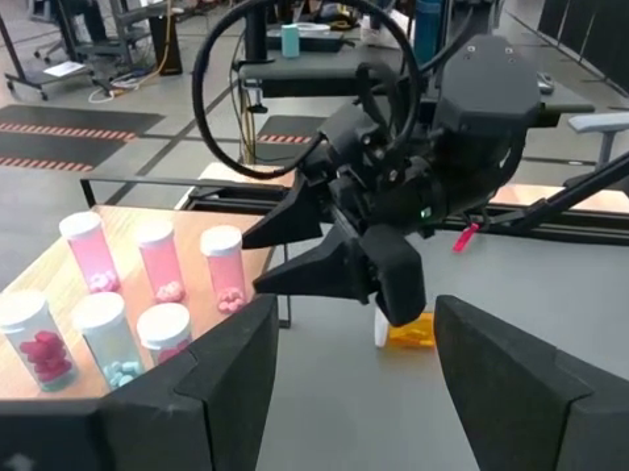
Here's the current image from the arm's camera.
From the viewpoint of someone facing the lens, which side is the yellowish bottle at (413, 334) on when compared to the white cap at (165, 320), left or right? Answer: left
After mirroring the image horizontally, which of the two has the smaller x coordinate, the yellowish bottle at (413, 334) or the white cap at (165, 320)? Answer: the yellowish bottle
